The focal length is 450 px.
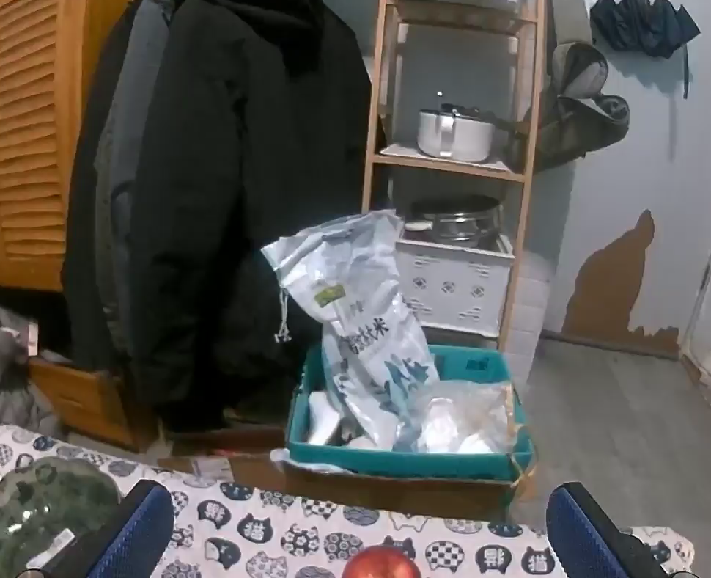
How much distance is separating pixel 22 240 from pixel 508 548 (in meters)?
1.07

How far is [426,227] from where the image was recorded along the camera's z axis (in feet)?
2.96

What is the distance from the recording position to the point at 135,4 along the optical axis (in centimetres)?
63.4

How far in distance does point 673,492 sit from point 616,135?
3.040 ft

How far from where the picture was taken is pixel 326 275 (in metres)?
0.63

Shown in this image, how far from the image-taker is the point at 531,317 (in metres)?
1.19

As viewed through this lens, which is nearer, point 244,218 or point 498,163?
point 244,218

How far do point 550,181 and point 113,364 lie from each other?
1063mm

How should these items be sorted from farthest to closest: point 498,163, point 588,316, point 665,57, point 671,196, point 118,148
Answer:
point 588,316
point 671,196
point 665,57
point 498,163
point 118,148

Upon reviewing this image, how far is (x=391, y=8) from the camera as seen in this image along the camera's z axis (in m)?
0.77

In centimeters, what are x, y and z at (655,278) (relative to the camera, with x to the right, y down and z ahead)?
(117.4, -8.6, 150.3)

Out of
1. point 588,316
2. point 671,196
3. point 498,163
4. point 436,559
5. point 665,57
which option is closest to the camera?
point 436,559

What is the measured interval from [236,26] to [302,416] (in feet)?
2.07

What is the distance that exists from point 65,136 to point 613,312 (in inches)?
72.43

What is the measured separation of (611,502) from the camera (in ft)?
2.97

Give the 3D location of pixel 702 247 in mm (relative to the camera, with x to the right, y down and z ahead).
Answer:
(1366, -226, 1410)

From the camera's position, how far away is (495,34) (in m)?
0.92

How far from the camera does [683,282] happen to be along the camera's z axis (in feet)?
4.84

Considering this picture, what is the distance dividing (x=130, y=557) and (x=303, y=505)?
41.4cm

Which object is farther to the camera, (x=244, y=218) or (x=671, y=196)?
(x=671, y=196)

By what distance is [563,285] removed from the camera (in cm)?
160.0

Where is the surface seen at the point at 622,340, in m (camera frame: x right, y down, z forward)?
(1.096, 0.176, 1.620)
